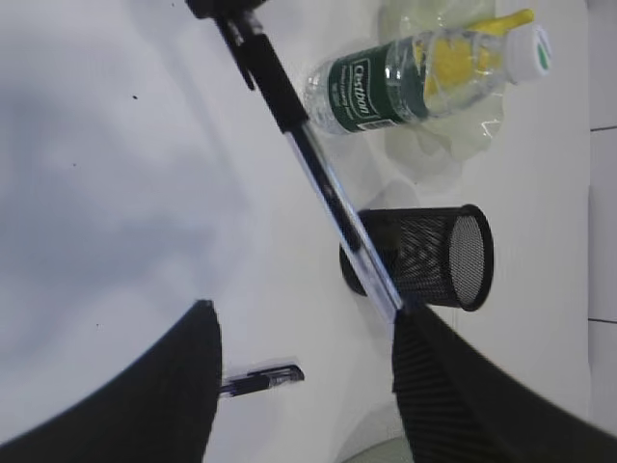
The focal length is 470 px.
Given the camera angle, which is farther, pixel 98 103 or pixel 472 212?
pixel 472 212

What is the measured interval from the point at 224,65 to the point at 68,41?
0.346ft

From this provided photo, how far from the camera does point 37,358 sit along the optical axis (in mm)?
243

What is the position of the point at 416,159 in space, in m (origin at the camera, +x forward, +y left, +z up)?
(0.534, -0.120, 0.060)

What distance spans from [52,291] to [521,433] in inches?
9.75

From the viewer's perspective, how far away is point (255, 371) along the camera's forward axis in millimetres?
344

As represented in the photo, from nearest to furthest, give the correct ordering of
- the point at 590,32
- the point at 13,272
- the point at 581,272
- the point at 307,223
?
the point at 13,272 → the point at 307,223 → the point at 581,272 → the point at 590,32

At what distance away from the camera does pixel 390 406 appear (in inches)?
18.24

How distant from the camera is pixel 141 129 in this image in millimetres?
291

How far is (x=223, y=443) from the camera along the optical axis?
0.32 m

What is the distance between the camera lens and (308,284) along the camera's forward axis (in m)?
0.39

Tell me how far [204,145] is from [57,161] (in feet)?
0.31

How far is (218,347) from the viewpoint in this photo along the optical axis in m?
0.12

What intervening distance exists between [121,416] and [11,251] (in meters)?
0.21

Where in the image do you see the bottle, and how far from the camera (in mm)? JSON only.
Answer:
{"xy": [386, 81], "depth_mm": 340}

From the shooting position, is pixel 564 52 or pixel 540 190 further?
pixel 564 52

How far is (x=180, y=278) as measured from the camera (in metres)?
0.30

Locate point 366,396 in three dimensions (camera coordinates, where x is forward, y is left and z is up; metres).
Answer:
(0.438, -0.052, -0.169)
